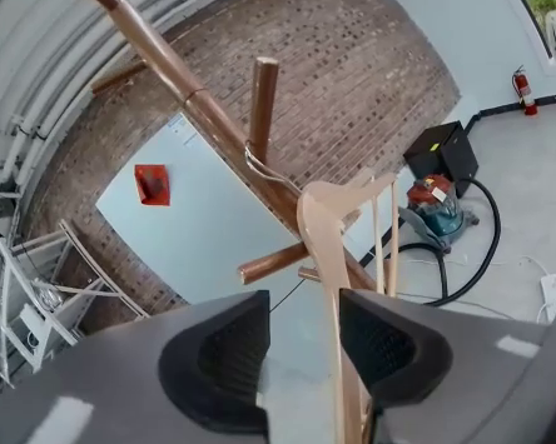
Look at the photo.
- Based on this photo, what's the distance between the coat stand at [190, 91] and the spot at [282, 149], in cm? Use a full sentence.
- The distance separating the coat stand at [190, 91] and the spot at [282, 149] is roughly 119.1 cm.
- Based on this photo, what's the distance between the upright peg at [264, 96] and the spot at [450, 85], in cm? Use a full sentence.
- The distance separating the upright peg at [264, 96] and the spot at [450, 85] is roughly 271.5 cm.
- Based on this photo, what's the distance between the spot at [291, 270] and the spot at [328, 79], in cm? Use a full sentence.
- The distance separating the spot at [291, 270] and the spot at [328, 79] is roughly 140.9 cm.
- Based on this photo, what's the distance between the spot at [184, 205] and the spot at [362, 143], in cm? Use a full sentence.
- The distance separating the spot at [184, 205] and the spot at [362, 143] is roughly 134.0 cm.
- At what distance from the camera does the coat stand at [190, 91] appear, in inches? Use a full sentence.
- The camera sees the coat stand at [190, 91] at a depth of 6.1 in.
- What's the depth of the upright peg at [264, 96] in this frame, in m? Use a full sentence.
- The camera is separated from the upright peg at [264, 96] by 0.124 m.
